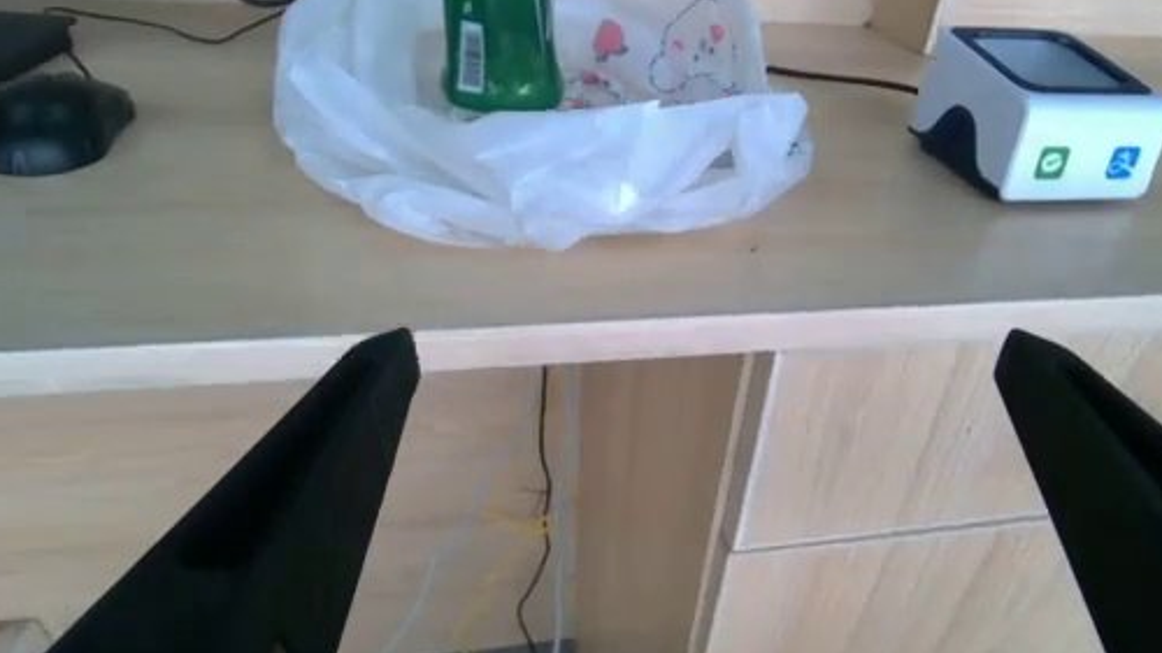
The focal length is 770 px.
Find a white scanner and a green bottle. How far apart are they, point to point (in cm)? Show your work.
White scanner: at (1049, 112), depth ≈ 39.9 cm
Green bottle: at (496, 26), depth ≈ 39.8 cm
Gap in the image plane ≈ 29.3 cm
Depth gap = 39.9 - 39.8 = 0.1 cm
Total distance = √(gap in the image plane² + depth gap²) = √(29.3² + 0.1²) = 29.3 cm
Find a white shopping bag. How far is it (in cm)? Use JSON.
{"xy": [542, 149], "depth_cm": 25.3}
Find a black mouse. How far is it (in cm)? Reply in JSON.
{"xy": [54, 122], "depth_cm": 36.9}
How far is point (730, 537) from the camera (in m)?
0.41
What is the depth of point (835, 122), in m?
0.52
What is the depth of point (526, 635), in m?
1.19
